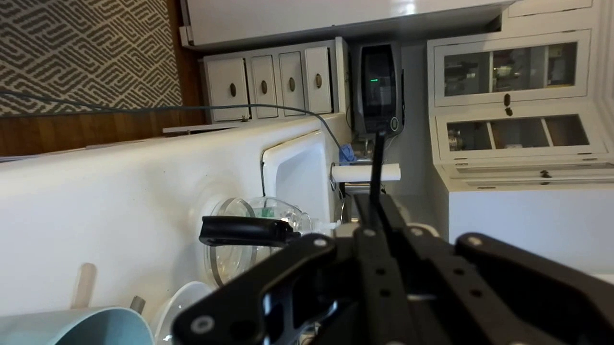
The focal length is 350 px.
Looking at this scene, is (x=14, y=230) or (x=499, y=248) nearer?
(x=499, y=248)

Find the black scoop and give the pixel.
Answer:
(377, 167)

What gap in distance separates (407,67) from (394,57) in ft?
0.704

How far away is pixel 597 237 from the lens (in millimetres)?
1292

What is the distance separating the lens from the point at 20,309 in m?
0.259

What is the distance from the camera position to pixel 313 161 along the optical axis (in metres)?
1.239

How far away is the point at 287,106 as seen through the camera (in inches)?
81.34

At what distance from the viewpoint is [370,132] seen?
219.1cm

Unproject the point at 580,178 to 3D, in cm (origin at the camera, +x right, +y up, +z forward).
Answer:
(110.6, -1.4, 144.2)

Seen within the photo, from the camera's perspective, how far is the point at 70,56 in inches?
52.93

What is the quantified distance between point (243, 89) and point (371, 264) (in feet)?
6.979

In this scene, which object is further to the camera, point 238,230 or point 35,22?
point 35,22

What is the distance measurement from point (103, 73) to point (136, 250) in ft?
4.618

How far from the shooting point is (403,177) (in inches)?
94.50

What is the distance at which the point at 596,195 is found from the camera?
1259 mm

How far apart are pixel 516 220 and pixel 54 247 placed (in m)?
1.454

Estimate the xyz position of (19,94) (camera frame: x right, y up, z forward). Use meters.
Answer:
(-0.943, 0.261, 1.147)

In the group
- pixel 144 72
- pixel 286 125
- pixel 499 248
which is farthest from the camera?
pixel 144 72
